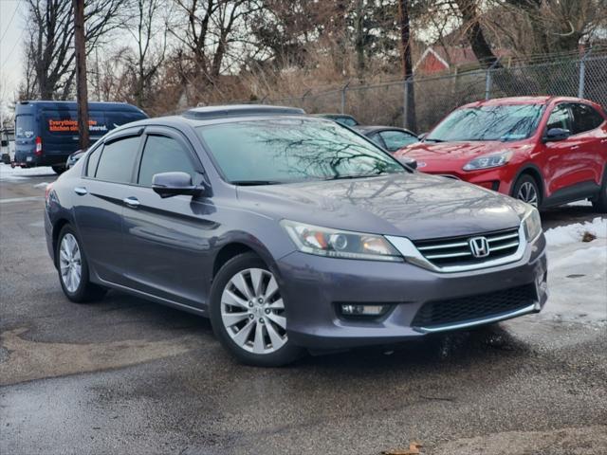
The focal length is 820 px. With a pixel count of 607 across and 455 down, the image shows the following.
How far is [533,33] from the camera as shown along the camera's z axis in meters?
18.6

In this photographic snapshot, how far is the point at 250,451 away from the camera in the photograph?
3635 millimetres

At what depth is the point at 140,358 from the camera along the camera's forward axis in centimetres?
520

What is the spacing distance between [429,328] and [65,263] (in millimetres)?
3812

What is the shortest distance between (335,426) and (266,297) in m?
1.06

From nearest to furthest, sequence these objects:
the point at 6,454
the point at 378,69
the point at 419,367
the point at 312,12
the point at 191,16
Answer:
the point at 6,454 < the point at 419,367 < the point at 378,69 < the point at 312,12 < the point at 191,16

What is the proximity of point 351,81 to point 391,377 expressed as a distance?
23167mm

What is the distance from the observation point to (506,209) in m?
4.95

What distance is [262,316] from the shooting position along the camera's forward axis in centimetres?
475

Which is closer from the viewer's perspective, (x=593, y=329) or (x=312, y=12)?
(x=593, y=329)

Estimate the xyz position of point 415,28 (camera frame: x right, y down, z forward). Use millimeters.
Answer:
(2839, -5019, 20703)

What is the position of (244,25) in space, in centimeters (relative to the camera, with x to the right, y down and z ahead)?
(-310, -1058, 4284)

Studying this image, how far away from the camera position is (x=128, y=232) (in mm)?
5949

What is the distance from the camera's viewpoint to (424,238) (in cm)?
438

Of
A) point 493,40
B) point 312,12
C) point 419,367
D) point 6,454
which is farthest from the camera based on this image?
point 312,12

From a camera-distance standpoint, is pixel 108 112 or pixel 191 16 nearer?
pixel 108 112

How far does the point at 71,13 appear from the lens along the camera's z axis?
186 feet

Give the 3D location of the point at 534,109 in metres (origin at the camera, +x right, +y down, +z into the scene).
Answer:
(2.84, -1.45, 10.09)

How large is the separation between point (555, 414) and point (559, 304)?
7.48 ft

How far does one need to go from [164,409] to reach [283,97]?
26495 millimetres

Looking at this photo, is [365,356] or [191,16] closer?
[365,356]

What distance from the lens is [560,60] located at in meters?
17.3

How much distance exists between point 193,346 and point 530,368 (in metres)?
2.15
